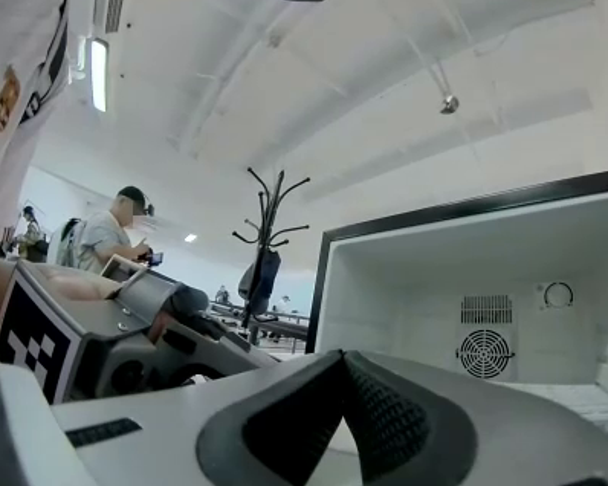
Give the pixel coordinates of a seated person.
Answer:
(126,223)

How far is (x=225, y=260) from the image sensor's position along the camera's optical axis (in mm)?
5822

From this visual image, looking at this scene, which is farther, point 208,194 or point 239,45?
point 208,194

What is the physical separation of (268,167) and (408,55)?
3056 millimetres

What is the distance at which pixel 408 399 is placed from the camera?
0.198 ft

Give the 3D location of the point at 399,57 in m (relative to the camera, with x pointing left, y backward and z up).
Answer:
(-1.046, -2.094, 2.185)

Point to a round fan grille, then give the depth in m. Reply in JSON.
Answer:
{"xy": [486, 352], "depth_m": 0.303}

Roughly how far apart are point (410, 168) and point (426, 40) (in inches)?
82.26

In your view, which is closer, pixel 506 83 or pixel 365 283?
pixel 365 283

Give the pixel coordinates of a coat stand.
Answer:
[271, 223]

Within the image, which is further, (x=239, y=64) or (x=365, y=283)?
(x=239, y=64)

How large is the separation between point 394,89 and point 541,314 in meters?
3.132

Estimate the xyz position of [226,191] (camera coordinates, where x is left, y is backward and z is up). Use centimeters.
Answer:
(168.7, -492.4, 109.3)

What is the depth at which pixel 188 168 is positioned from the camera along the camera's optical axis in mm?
4395

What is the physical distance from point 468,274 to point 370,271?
0.571ft

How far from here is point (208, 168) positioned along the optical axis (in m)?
4.345

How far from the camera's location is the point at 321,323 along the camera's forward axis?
352 mm

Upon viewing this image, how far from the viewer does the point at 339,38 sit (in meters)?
2.099

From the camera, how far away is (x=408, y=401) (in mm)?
60

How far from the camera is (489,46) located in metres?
1.513
